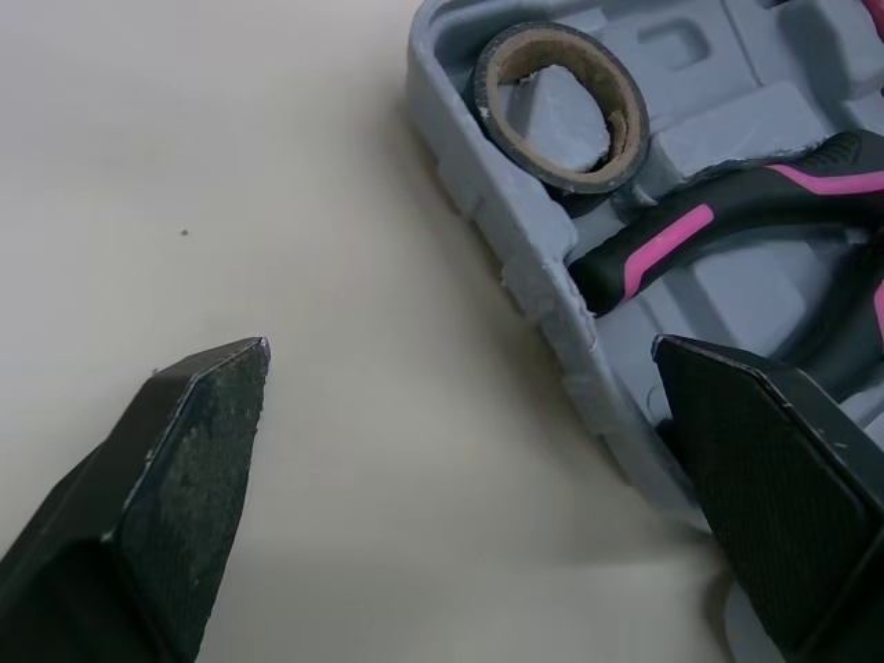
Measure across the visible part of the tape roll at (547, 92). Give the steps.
True size ~ 3.9 cm
Endpoints: (493, 38), (631, 176)
Size in pixels = sqrt((631 - 493)**2 + (176 - 38)**2) = 195 px
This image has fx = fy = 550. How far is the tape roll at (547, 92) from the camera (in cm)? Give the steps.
Depth = focal length * true size / size in pixels = 550 * 3.9 / 195 = 11.0 cm
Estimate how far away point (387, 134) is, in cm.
11.6
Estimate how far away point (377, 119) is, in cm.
11.6
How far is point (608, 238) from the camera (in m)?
0.108
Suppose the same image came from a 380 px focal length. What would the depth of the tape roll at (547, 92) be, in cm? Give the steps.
Depth = focal length * true size / size in pixels = 380 * 3.9 / 195 = 7.6 cm
